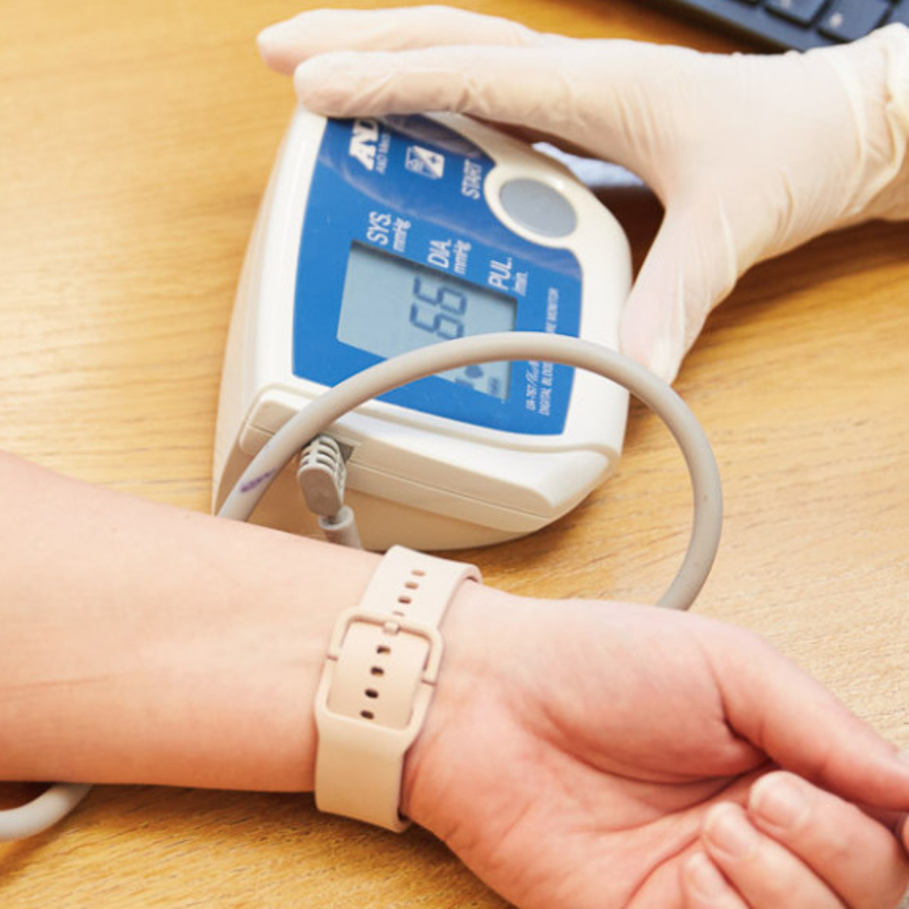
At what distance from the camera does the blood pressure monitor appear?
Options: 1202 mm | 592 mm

592 mm

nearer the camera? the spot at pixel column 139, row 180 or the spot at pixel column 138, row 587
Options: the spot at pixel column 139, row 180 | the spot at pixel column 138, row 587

the spot at pixel column 138, row 587

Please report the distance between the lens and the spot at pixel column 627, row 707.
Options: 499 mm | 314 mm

499 mm

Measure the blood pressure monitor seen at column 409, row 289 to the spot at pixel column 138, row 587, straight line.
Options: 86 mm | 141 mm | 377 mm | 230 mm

141 mm

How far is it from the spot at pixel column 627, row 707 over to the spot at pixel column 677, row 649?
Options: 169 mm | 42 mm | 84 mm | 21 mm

21 mm

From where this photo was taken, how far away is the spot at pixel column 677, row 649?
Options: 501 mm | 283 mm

501 mm

